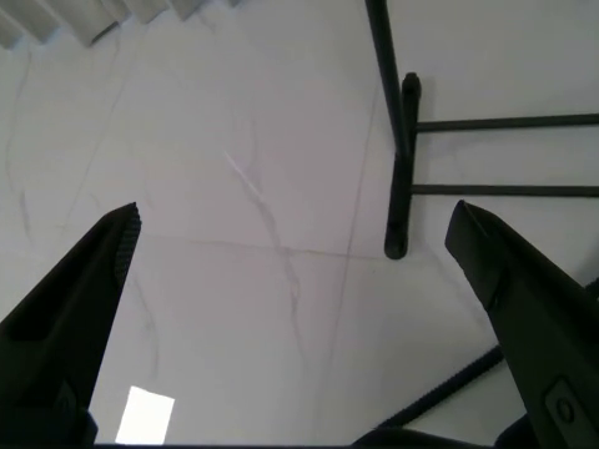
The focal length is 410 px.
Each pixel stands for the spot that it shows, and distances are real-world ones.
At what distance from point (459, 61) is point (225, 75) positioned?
0.581 metres

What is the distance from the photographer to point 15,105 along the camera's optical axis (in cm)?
133.3

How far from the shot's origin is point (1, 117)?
132.9cm

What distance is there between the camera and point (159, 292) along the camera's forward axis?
0.891 meters

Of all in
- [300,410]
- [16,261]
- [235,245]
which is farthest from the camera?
[16,261]

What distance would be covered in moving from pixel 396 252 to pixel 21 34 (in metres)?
1.624

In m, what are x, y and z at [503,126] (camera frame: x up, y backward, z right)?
(0.185, -0.803, 0.384)

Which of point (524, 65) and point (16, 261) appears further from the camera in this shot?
point (16, 261)

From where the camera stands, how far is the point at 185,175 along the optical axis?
1.001m

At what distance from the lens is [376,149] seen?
0.879 meters

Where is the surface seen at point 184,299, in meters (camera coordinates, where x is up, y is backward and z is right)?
(-0.166, -0.868, -0.252)

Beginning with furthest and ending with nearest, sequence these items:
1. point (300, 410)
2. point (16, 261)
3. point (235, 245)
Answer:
1. point (16, 261)
2. point (235, 245)
3. point (300, 410)

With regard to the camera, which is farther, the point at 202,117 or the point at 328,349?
the point at 202,117

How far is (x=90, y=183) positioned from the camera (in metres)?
1.084

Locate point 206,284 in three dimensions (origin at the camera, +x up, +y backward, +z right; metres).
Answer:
(-0.132, -0.866, -0.202)

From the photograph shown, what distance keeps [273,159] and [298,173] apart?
79 millimetres

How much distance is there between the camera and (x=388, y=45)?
555 mm

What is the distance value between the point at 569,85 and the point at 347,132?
419mm

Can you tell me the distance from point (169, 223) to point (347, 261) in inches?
17.35

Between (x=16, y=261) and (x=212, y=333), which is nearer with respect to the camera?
(x=212, y=333)

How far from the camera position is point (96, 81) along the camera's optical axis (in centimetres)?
125.0

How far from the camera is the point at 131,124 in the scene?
1129 mm

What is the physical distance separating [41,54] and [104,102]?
47.1 centimetres
